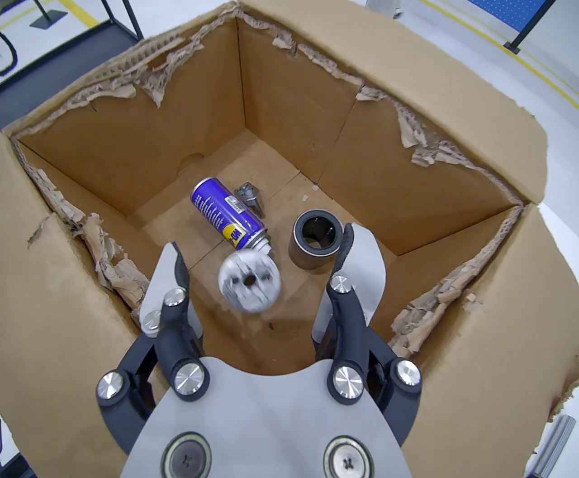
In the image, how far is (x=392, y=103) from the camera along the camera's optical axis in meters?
0.362

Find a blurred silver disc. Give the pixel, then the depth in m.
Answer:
(249, 281), 0.433 m

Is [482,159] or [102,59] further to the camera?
[102,59]

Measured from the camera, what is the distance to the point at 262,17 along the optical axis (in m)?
0.416

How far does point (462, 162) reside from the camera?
343 mm

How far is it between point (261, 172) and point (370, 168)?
1.063ft

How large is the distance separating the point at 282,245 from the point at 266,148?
12.71 inches

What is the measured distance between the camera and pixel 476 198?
1.167 feet

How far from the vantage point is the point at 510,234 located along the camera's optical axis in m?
0.307

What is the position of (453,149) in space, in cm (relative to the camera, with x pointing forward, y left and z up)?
(34.3, -30.2, 15.1)

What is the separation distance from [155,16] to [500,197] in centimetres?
233.2

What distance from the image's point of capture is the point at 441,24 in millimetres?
1547

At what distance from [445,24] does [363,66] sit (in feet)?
7.449

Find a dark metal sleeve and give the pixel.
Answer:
(315,240)

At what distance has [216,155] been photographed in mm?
675

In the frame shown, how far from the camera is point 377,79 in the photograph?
0.362 meters

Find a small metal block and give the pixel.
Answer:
(249,196)

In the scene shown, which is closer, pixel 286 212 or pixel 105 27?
pixel 286 212

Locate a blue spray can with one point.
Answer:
(228, 212)

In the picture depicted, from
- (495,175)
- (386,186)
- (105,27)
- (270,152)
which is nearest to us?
(495,175)

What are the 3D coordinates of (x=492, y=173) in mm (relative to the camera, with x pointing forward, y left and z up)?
(326, -356, 108)

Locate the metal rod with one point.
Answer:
[551, 444]
